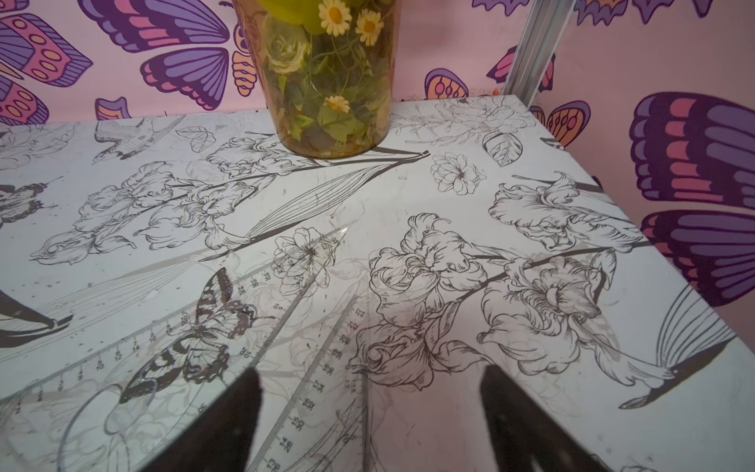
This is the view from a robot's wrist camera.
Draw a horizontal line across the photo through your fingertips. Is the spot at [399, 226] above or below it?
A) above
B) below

A)

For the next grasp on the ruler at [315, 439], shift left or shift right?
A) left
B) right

A)

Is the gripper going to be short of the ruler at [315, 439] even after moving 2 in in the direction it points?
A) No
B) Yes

A)

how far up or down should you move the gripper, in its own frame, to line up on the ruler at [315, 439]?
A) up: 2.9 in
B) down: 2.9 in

B)

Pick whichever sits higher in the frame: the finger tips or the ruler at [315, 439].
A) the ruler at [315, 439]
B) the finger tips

B)

